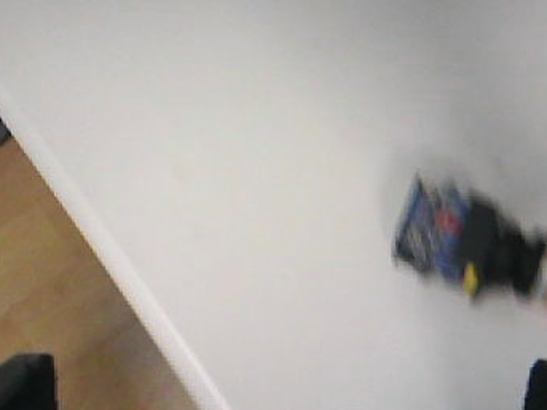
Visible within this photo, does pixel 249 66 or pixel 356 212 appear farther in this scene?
pixel 249 66

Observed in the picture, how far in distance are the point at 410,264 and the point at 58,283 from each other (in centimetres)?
85.1

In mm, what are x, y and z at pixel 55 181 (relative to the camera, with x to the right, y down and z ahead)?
(-107, -12, 387)

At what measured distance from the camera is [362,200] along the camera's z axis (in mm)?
379

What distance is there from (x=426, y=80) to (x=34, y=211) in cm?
87.5

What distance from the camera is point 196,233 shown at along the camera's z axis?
0.372 m

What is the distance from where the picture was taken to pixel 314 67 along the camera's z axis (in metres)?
0.408

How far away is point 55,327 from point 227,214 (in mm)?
790

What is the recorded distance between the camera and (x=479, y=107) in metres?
0.400

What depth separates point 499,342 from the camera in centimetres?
35.2

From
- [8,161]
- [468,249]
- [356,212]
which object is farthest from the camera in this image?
[8,161]

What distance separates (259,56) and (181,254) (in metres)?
0.114

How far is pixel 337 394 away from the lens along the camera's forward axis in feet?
1.126

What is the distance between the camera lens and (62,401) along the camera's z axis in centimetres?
105.5

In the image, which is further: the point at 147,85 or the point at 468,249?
the point at 147,85

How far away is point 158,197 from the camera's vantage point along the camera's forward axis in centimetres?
37.9

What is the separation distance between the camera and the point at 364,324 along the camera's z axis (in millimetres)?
355

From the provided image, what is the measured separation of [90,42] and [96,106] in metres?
0.038

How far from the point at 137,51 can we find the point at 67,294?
0.765 metres

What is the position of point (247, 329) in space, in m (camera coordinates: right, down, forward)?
(-0.012, 0.056, 0.354)

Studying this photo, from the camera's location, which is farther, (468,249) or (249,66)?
(249,66)

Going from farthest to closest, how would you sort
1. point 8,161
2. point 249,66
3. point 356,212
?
point 8,161 → point 249,66 → point 356,212

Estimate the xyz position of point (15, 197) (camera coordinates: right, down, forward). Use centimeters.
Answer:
(-38.1, -1.1, 117.3)
